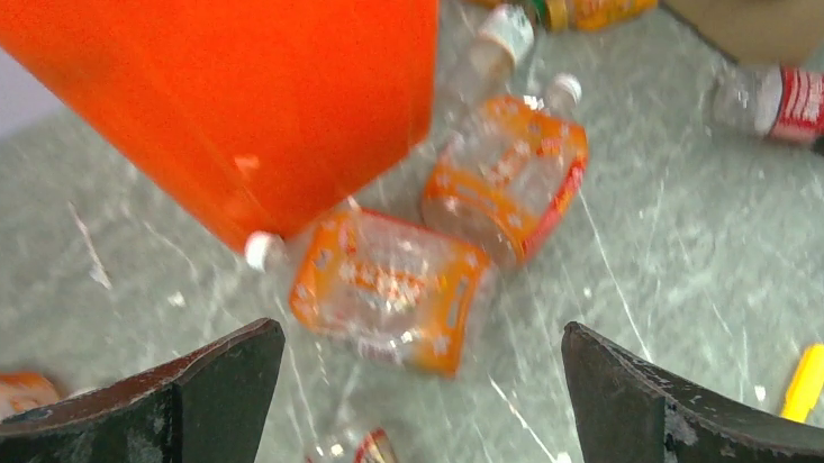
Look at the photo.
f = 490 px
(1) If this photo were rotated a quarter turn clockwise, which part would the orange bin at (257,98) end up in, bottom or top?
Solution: Top.
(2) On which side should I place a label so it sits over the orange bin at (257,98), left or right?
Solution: Left.
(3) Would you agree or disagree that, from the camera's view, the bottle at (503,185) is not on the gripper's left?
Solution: Agree.
